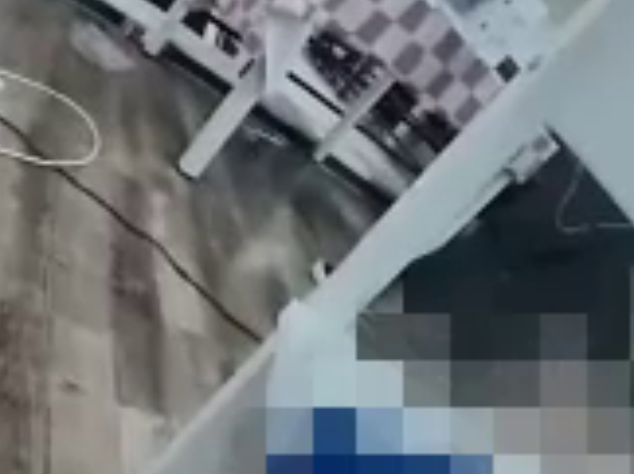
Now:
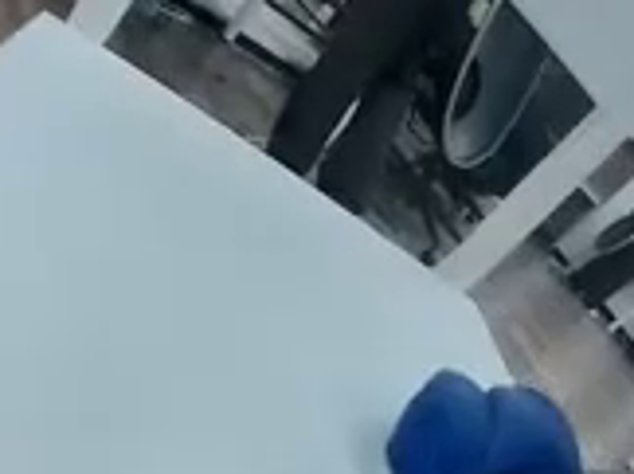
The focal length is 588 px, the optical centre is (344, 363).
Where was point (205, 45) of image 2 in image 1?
[295, 165]
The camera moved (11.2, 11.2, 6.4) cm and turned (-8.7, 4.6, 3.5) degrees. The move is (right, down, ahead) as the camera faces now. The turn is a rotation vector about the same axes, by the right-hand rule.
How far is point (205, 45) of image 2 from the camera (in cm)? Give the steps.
In image 1: (295, 165)
Lens distortion: too large to triangulate
Depth by eye: about 204.4 cm
